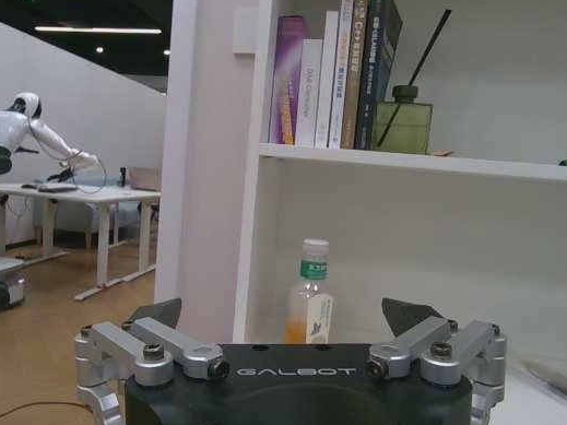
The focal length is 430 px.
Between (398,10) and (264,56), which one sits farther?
(398,10)

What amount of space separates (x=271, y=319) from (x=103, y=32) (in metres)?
6.627

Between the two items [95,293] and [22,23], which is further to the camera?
[22,23]

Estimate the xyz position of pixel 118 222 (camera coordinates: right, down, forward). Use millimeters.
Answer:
(-1809, 108, 4615)

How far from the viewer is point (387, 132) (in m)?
0.712

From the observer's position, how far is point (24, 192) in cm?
299.3

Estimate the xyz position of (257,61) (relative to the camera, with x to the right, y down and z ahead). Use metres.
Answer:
(-0.038, -0.218, 0.617)

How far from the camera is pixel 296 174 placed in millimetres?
860

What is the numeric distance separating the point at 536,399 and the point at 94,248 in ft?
14.457

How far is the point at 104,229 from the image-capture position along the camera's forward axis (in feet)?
9.835

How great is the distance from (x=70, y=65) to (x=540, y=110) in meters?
4.845

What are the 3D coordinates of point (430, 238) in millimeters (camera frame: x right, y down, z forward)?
(281, 50, 837)

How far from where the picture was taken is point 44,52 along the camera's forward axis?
414.3 centimetres

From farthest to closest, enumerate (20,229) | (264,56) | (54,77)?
(54,77) > (20,229) > (264,56)

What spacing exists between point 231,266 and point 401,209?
1.201ft

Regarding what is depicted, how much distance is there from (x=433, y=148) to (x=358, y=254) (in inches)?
9.66

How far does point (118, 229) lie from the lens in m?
4.776

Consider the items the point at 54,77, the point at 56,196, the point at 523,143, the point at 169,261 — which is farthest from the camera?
the point at 54,77

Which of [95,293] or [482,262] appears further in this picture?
[95,293]

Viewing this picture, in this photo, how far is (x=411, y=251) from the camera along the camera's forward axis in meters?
0.845

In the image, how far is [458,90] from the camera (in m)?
0.805

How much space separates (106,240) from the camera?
301.2 centimetres

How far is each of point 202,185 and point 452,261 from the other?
0.520 m
